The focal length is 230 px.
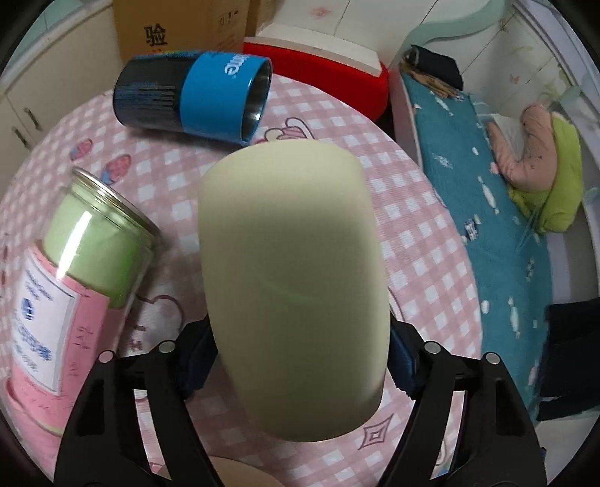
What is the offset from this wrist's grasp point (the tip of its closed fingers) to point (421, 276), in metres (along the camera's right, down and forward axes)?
(0.094, -0.007, 0.029)

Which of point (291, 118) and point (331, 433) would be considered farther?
point (291, 118)

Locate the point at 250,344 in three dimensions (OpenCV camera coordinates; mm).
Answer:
(-16, 34, 69)

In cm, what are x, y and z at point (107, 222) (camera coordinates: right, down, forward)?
(-7.4, -0.7, 6.4)

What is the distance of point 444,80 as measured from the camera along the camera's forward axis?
77.6 centimetres

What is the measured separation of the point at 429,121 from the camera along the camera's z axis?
730mm

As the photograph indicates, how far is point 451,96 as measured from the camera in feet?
2.80

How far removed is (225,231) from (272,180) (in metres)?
0.02

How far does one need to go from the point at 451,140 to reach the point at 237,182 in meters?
0.99

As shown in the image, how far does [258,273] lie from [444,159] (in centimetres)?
85.4

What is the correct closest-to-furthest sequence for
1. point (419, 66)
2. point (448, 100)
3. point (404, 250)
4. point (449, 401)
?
point (449, 401) < point (404, 250) < point (419, 66) < point (448, 100)

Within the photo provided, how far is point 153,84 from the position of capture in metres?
0.10

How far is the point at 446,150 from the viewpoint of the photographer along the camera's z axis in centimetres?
69.1

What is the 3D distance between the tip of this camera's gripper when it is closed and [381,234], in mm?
78

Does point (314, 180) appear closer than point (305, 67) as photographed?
Yes

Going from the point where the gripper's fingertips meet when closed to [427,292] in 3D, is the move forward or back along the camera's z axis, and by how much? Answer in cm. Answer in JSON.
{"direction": "forward", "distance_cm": 2.6}

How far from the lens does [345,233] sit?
0.237ft

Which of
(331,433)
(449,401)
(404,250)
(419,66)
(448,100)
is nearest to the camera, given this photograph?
(449,401)

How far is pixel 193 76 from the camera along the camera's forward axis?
0.325 ft

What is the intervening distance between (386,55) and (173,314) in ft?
4.98

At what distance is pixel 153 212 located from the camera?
0.427ft

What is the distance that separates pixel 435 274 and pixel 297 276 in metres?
0.15

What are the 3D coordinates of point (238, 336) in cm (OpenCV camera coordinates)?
(-2.1, 3.3, 7.1)

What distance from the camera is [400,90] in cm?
86.0

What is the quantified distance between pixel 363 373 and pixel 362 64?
1196 millimetres

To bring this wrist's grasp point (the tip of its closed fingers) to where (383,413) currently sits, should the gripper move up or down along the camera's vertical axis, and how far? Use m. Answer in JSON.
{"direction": "down", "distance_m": 0.087}
